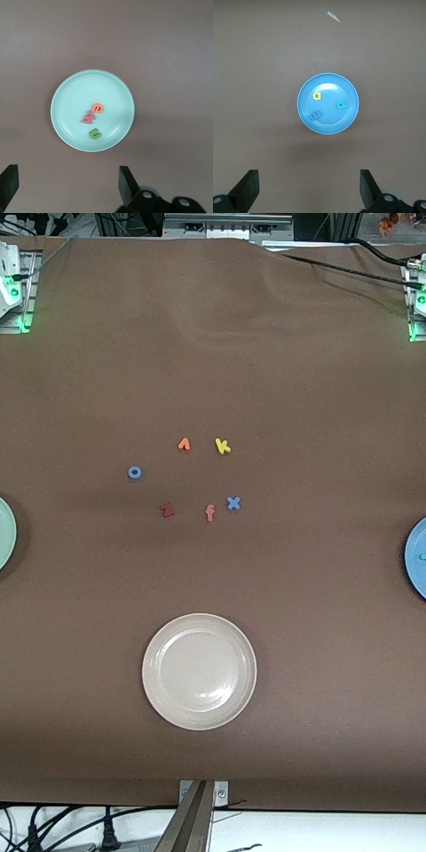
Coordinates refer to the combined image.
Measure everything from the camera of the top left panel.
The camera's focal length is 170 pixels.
Query: How far is the plate near (x=71, y=97) in front of your fingers, counting only the gripper's forward direction (inches)?
Result: ~10.4 inches.
Query: If I want the jaws centered on the plate near (x=71, y=97) vertically in the wrist view, how far up or down do I go (inches)?
Result: Up: 2.1 inches.
